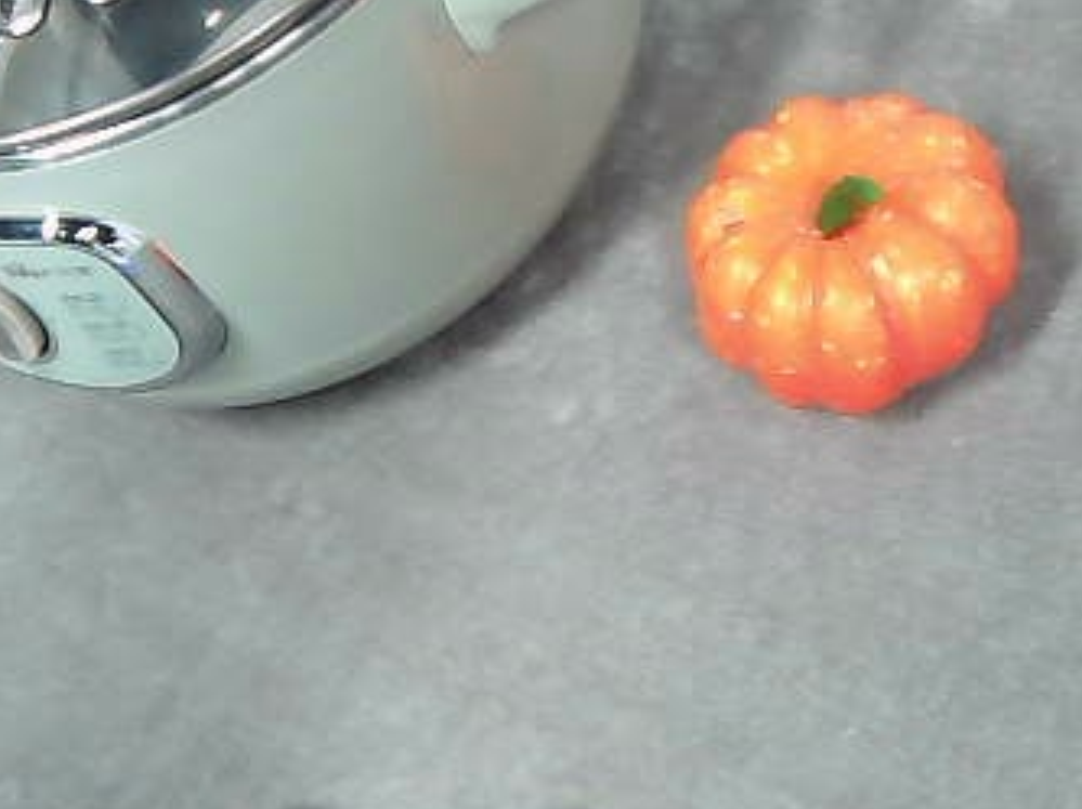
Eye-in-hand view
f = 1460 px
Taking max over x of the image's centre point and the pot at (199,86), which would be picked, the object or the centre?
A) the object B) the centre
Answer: B
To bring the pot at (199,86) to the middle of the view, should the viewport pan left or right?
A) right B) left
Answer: B
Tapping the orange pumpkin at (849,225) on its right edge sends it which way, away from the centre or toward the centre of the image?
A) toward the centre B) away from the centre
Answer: A
